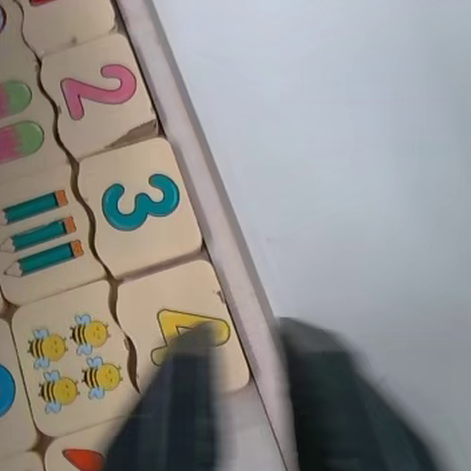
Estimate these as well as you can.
camera frame is x right, y down, z forward. where is the little car picture tile, in inches?
Answer: (-1.2, 0.4, 5.3)
